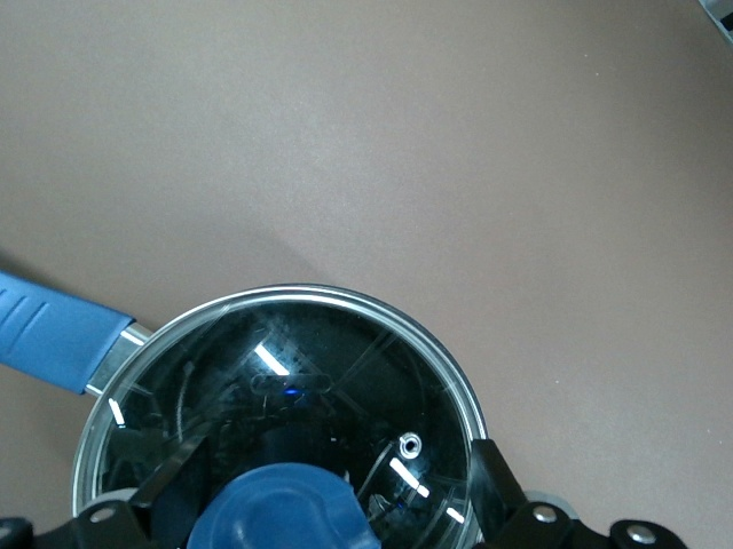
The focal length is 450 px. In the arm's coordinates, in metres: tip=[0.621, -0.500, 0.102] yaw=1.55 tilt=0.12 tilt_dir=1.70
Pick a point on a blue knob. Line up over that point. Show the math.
Blue knob: at (286, 509)
Where the gripper would land: (342, 447)
Offset right in the image ≈ -0.019 m
Offset up in the image ≈ -0.007 m
Image right, in the arm's axes = (cos(yaw), sin(yaw)) = (cos(1.55), sin(1.55)) = (0.021, 1.000)
Image up, in the arm's axes = (-sin(yaw), cos(yaw)) = (-1.000, 0.021)
Move = offset right × image right + offset up × image up = -0.019 × (0.021, 1.000) + (-0.007) × (-1.000, 0.021) = (0.007, -0.019) m
New position = tip + move = (0.621, -0.500) + (0.007, -0.019) = (0.628, -0.519) m
Length of the move = √(0.007² + (-0.019)²) = 0.02025 m
Lined up already (within 0.02 m)? 0.02025 ≥ 0.02, so no
